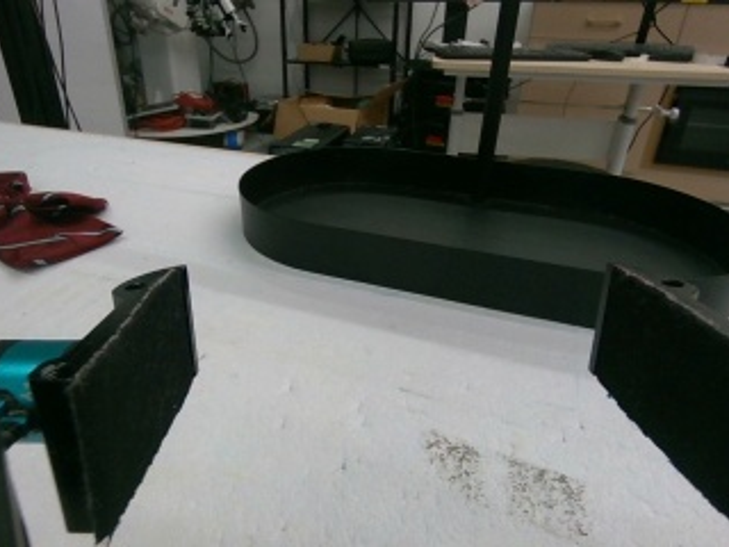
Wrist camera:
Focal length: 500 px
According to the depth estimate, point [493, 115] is 1.1 feet from the camera.
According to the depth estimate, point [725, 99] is 7.0 feet from the camera.
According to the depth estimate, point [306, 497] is 0.5 feet from the camera.
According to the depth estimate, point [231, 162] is 1.5 feet from the camera.
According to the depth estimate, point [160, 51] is 8.8 feet from the camera.
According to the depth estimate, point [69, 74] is 6.1 feet from the camera.
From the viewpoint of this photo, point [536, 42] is 7.3 feet away.
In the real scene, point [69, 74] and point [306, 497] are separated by 7.3 feet, point to point.
